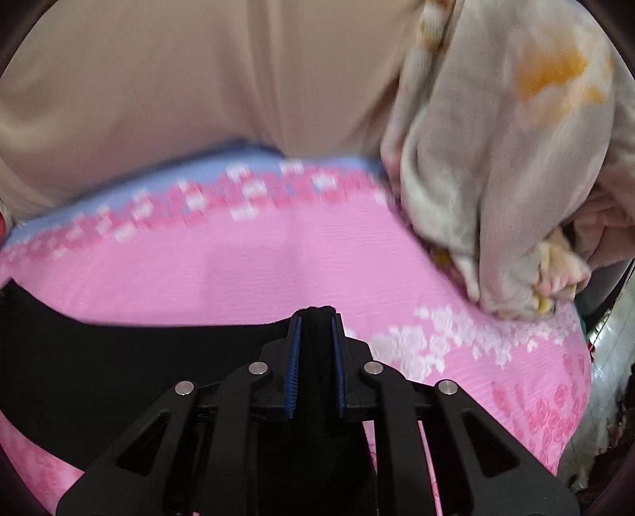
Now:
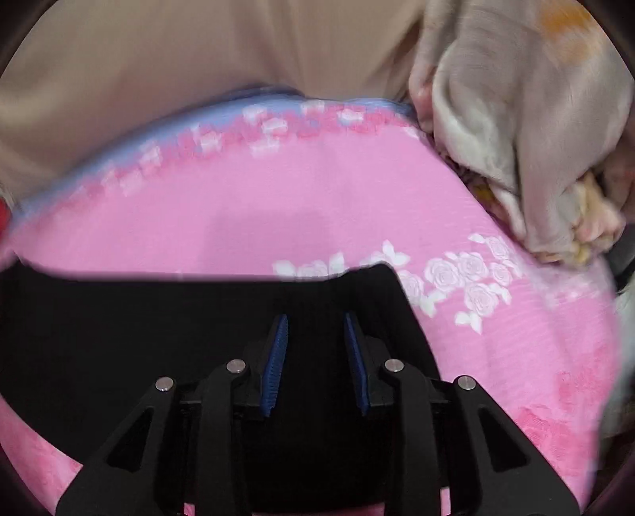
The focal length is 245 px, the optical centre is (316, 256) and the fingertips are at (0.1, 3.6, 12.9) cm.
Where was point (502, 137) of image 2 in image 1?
[465, 204]
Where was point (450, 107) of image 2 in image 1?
[416, 176]
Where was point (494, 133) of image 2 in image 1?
[457, 202]
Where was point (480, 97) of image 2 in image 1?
[446, 166]
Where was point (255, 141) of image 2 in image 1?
[236, 201]
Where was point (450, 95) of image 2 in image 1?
[418, 164]
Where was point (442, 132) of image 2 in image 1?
[407, 202]
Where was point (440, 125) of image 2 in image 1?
[406, 194]
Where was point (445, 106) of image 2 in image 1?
[411, 175]
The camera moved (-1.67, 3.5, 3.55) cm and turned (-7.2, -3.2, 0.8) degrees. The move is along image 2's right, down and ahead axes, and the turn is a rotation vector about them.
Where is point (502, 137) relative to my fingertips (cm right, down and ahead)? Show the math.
In image 1: (465, 204)
Lens distortion: too large to triangulate
Estimated depth ≈ 17.0 cm
Right of the camera ≈ 18.7 cm
Down from the camera ≈ -12.1 cm
From the fingertips = (right, down, depth) - fingertips = (18.7, -12.1, 17.0) - (0.1, 3.6, 12.9) = (18.6, -15.7, 4.1) cm
Between the fingers? no
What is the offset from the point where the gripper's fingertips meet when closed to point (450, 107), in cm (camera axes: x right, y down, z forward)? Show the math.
In image 1: (416, 176)
Lens distortion: too large to triangulate
Estimated depth ≈ 19.4 cm
Right of the camera ≈ 14.3 cm
Down from the camera ≈ -15.8 cm
From the fingertips = (right, down, depth) - fingertips = (14.3, -15.8, 19.4) - (0.1, 3.6, 12.9) = (14.2, -19.4, 6.5) cm
Between the fingers? no
